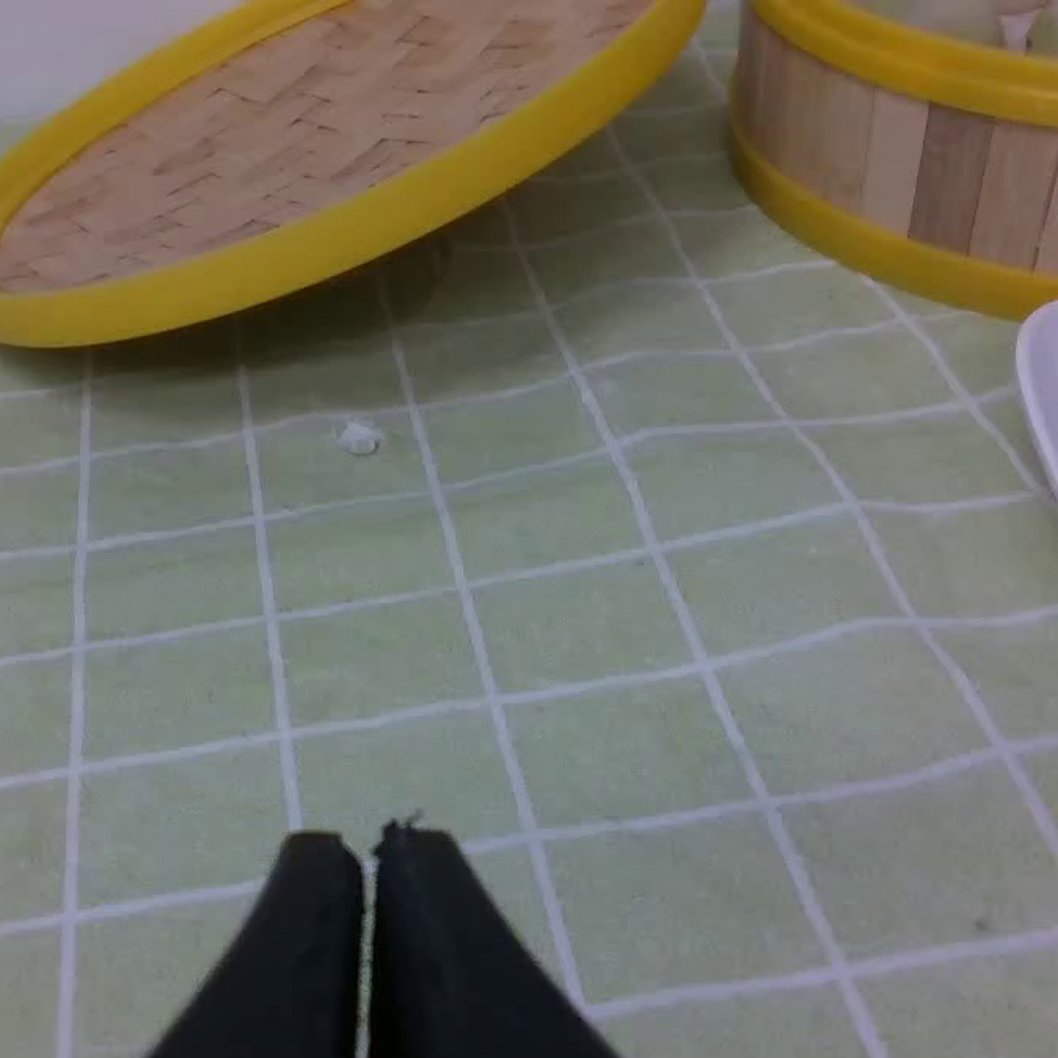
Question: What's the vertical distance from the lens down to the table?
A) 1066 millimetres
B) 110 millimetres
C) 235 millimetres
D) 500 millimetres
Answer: C

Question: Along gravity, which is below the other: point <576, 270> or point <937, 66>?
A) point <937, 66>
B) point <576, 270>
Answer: B

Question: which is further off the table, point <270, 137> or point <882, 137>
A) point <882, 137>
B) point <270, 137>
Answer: A

